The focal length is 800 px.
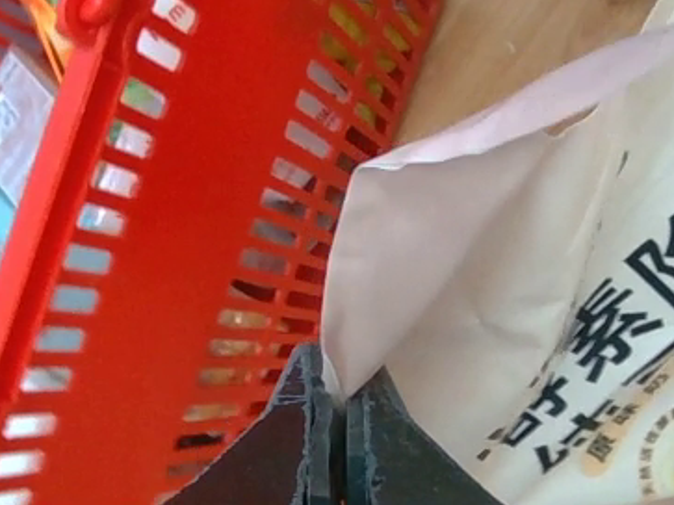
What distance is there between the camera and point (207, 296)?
359mm

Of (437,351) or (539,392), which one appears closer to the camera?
(437,351)

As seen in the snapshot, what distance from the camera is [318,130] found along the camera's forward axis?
15.41 inches

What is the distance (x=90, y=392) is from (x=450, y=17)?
291 mm

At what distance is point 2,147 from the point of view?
0.490m

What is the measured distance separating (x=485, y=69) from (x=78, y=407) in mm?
278

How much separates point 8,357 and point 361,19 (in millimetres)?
230

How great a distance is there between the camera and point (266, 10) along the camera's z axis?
0.333 m

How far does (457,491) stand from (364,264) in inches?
1.81

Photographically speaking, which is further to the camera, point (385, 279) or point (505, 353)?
point (505, 353)

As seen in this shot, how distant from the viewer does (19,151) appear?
48.1 centimetres

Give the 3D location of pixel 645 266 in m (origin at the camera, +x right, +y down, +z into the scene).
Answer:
(0.065, 0.003, 0.167)

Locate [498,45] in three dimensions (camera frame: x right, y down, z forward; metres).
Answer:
(0.089, -0.114, 0.444)

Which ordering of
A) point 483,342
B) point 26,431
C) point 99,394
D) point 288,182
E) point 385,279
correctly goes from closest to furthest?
point 385,279 < point 483,342 < point 26,431 < point 99,394 < point 288,182

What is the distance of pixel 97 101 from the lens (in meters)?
0.262

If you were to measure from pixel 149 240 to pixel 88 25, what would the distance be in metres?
0.094

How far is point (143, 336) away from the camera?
1.094 ft

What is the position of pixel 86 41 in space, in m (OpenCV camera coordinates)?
(-0.078, -0.066, 0.253)

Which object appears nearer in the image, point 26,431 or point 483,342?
point 483,342

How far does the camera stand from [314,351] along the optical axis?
0.457 feet

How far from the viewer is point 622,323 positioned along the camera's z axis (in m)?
0.174

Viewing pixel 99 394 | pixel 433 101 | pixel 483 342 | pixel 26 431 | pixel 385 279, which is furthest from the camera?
pixel 433 101

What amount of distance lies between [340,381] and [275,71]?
250 millimetres
